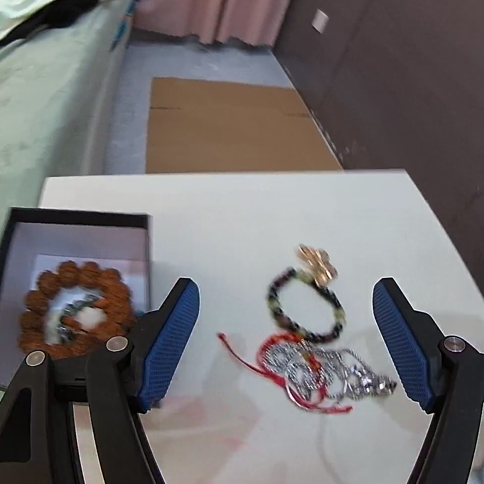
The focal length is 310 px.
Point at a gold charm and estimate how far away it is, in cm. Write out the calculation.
Location: (321, 267)
Endpoints: (307, 246), (329, 281)
Size in pixels = sqrt((329 - 307)^2 + (281 - 246)^2) = 41 px
Real size ≈ 3.7 cm
Distance from the camera = focal length * real size / size in pixels = 310 * 3.7 / 41 = 28.0 cm
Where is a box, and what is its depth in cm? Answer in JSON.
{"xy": [39, 238], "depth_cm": 16.3}
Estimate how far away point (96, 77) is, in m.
0.48
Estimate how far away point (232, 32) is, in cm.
143.1
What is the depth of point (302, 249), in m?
0.27
